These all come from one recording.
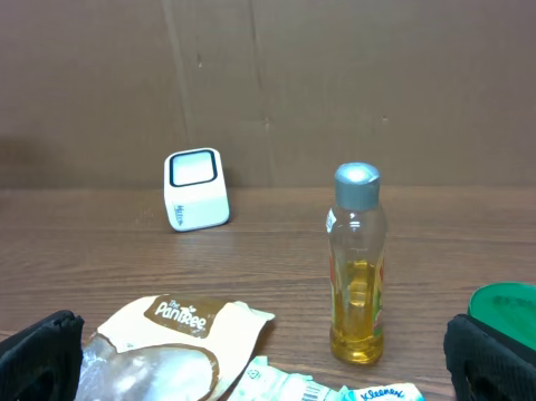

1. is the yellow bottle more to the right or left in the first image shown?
right
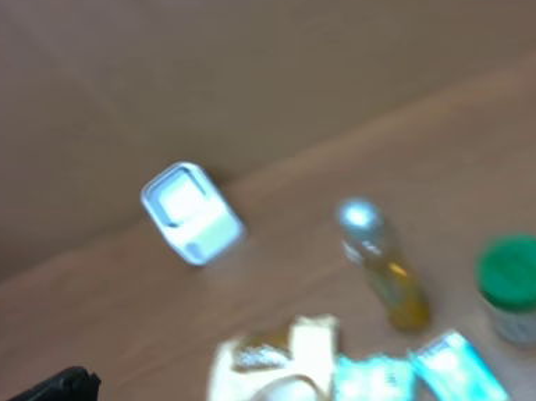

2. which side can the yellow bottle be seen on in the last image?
right
